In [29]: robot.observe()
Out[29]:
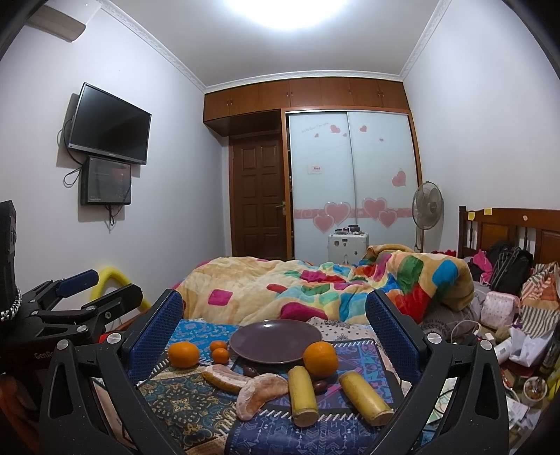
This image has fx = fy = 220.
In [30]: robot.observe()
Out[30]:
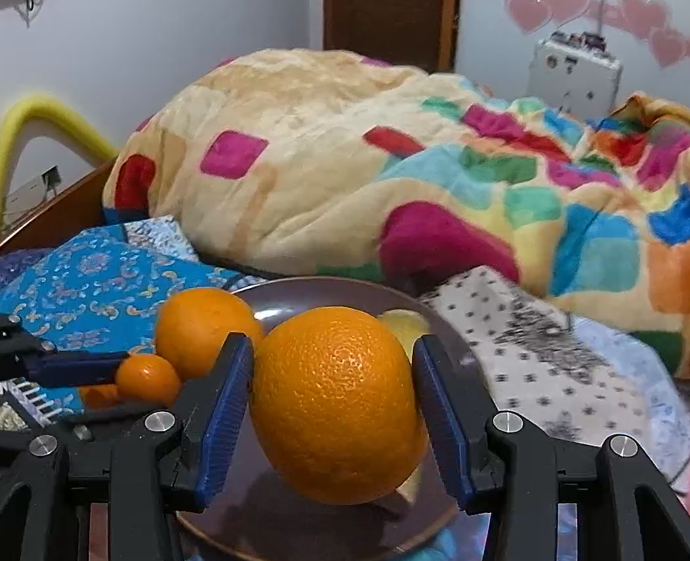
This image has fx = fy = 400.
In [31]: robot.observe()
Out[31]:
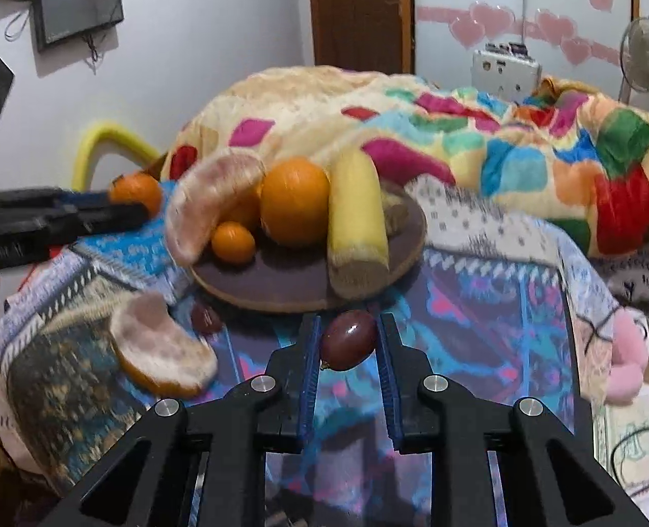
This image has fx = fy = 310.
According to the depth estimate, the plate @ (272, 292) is 0.20 m from the camera.
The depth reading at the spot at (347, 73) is 0.90 m.
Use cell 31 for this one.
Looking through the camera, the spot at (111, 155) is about 1.08 m away.
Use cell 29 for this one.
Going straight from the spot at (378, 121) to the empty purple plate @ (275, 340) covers 2.46 m.
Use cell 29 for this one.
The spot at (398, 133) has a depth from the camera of 1.97 m.
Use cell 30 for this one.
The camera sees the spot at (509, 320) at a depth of 0.31 m.
